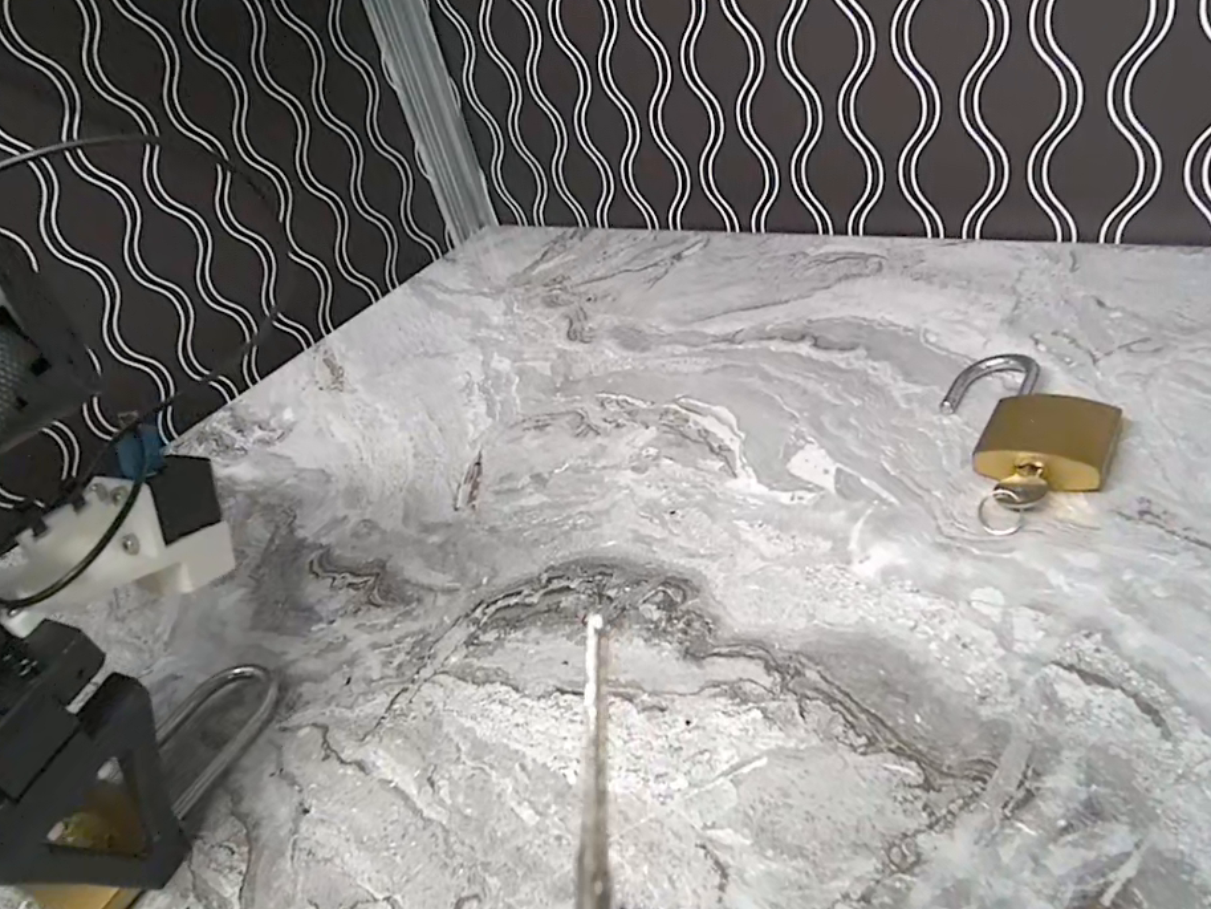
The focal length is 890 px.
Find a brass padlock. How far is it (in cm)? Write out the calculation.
Position in the image: (1043, 445)
Edges: (993, 491), (1050, 394)
Size in pixels = √((1050 − 993)² + (491 − 394)²) = 113 px
Real size ≈ 4.7 cm
Depth = focal length × real size / size in pixels = 890 × 4.7 / 113 = 37.0 cm
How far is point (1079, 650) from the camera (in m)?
0.298
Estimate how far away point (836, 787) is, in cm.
28.5
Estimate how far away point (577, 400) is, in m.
0.529
